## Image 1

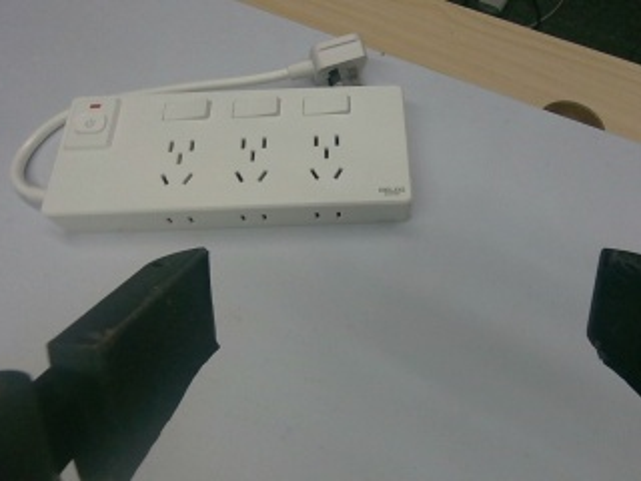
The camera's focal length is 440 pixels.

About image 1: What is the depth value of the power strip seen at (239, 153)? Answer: 0.262 metres
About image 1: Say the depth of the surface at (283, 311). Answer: 0.245 metres
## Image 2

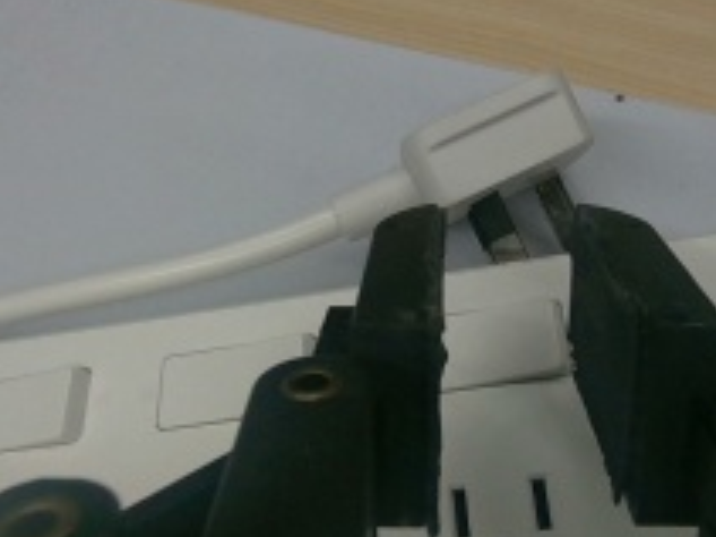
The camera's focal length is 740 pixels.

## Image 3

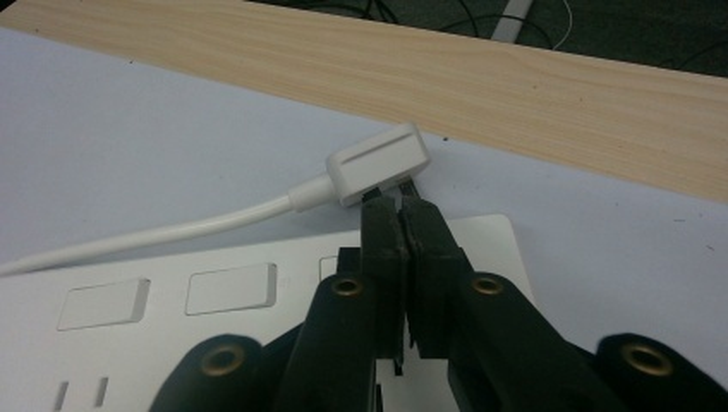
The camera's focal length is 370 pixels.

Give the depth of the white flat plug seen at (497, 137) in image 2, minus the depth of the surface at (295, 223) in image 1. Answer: -0.128 metres
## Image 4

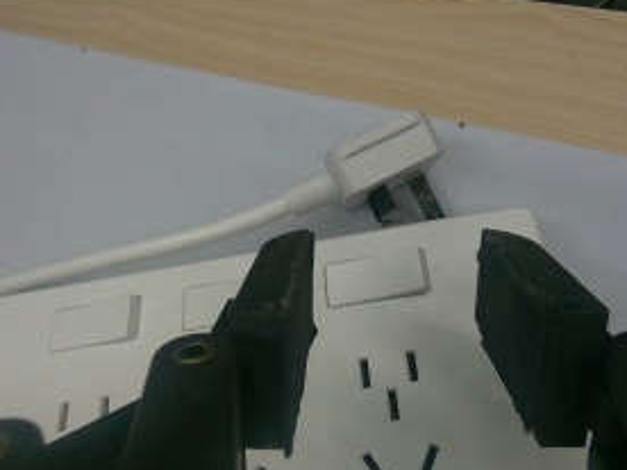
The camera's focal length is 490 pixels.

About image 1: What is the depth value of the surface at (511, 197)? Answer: 0.259 metres
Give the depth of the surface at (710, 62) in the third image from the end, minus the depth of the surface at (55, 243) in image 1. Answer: -0.082 metres
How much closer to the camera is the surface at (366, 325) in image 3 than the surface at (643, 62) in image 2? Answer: 0.137 metres
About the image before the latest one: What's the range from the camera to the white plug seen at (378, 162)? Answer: 0.127 metres
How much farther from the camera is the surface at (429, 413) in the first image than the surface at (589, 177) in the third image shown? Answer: 0.066 metres
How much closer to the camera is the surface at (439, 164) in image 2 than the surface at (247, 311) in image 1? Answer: 0.112 metres
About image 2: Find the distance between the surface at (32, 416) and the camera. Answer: 0.141 metres
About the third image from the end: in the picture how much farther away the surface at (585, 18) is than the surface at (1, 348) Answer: 0.060 metres
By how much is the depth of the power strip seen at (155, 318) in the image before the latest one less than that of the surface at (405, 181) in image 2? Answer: 0.029 metres
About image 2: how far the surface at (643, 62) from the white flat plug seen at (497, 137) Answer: 0.092 metres
